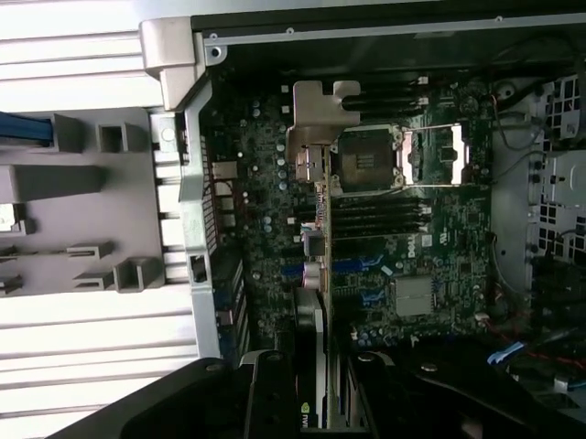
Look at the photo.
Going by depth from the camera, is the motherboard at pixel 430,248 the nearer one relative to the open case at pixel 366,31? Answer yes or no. No.
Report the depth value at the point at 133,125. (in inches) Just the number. 14.9
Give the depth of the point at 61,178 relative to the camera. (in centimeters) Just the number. 33.1
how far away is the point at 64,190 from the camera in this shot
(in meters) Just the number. 0.335
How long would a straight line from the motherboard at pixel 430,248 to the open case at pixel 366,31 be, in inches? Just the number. 10.3
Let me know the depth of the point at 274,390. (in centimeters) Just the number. 8.8
